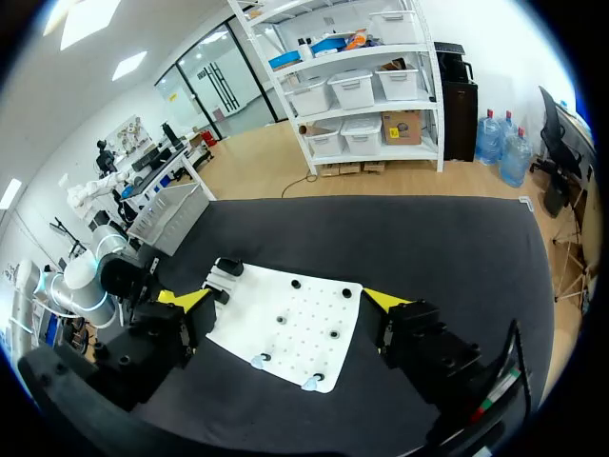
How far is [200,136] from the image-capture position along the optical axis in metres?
3.822

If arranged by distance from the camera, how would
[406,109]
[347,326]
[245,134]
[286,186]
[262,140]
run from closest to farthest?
[347,326] < [406,109] < [286,186] < [262,140] < [245,134]

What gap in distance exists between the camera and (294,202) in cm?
44.7

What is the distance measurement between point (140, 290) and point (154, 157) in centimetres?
216.7

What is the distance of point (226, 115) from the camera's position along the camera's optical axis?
3.631 m

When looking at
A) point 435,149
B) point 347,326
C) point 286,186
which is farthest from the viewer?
point 286,186

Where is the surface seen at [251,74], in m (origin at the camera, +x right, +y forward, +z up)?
(-0.715, 2.771, 2.570)

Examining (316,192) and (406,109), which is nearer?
(406,109)

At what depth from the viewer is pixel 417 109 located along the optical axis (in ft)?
3.579

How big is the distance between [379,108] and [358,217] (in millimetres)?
1172

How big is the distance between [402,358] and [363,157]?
1.627 meters

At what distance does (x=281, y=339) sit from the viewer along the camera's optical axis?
0.813 ft

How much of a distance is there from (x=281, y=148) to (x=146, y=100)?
3.822 metres

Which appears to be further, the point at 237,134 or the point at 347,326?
the point at 237,134

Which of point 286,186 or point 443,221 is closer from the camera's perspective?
point 443,221

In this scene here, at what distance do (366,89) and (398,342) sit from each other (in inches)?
54.37

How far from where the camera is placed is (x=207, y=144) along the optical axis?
13.189 ft

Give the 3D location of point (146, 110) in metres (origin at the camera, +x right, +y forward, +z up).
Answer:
(-3.413, 3.211, 2.589)

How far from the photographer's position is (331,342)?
22.1 centimetres

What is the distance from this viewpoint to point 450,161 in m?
1.273

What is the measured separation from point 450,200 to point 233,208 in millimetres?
507

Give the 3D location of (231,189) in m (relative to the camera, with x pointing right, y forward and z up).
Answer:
(-0.718, 2.281, 0.378)

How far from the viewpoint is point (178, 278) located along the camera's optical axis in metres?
0.426
